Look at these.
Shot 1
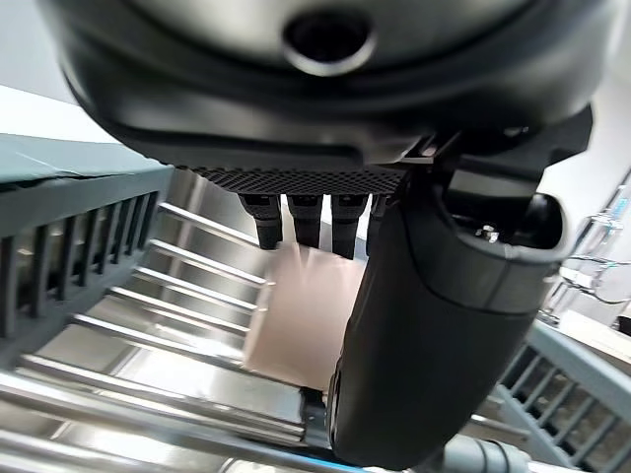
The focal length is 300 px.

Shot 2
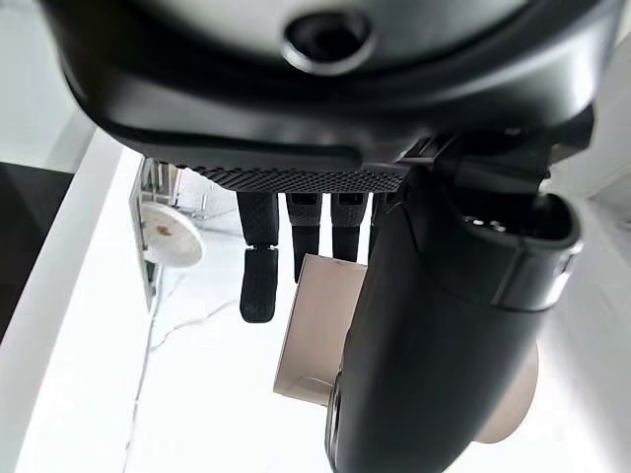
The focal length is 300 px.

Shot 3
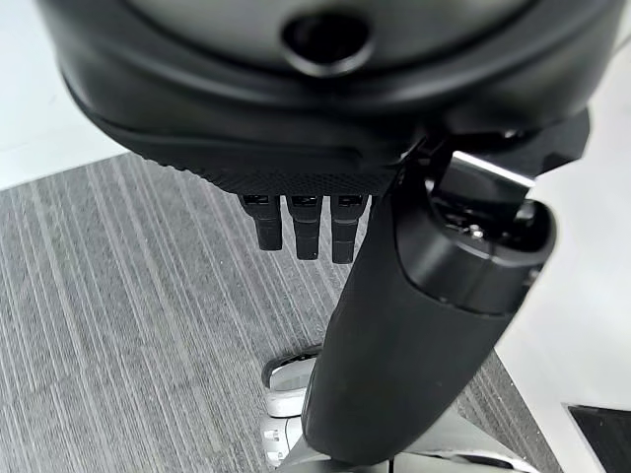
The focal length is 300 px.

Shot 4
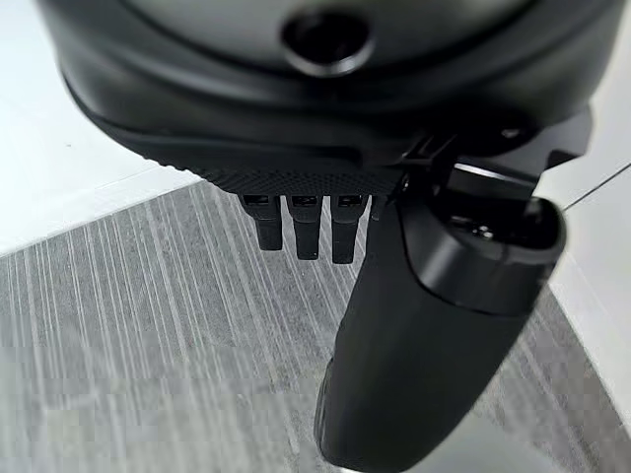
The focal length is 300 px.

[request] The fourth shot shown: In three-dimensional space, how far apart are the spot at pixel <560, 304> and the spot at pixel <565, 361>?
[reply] 10 cm
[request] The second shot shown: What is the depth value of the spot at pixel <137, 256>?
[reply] 57 cm
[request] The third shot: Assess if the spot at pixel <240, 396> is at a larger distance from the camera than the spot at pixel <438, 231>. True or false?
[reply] true
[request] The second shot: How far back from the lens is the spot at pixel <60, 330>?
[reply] 27 cm
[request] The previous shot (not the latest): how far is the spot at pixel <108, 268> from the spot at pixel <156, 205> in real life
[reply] 15 cm
